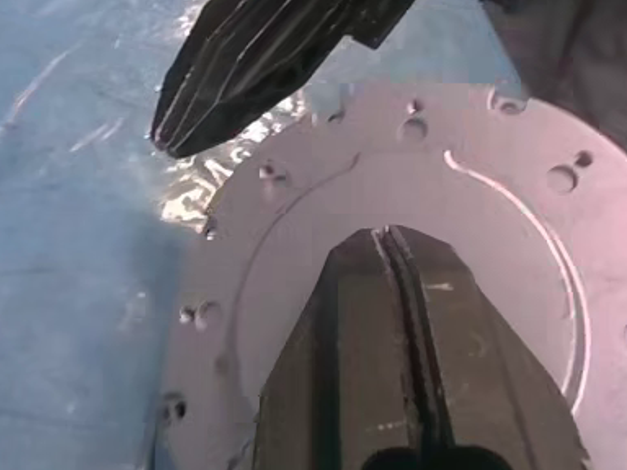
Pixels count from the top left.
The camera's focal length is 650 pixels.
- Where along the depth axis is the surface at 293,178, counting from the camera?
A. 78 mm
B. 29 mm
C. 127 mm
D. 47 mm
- C
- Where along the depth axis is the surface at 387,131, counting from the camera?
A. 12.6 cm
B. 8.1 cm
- A
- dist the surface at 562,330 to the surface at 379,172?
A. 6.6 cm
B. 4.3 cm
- B
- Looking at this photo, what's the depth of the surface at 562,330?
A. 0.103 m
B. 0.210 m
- A
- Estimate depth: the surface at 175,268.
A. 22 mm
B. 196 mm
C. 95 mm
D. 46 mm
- B
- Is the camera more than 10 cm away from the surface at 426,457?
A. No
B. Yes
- A
